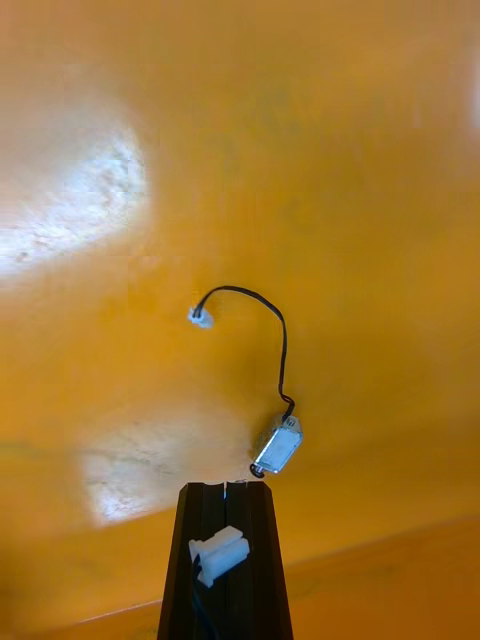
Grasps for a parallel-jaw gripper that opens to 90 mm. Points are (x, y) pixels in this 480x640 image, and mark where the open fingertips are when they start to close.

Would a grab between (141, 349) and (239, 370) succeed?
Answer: No

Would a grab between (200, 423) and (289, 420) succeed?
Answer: No

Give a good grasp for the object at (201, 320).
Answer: [[152, 305], [251, 309]]

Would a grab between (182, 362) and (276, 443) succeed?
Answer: No

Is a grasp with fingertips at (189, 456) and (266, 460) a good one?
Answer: No

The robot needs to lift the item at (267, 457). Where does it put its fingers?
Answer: [[235, 426], [306, 462]]

